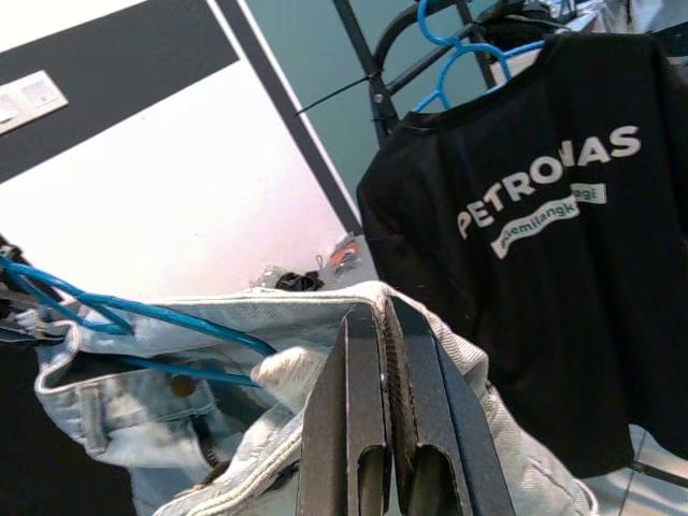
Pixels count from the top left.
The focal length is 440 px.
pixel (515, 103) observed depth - 452 millimetres
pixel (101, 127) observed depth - 1084 millimetres
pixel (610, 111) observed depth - 441 millimetres
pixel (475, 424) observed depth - 72 millimetres
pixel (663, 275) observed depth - 505 millimetres
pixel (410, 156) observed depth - 491 millimetres
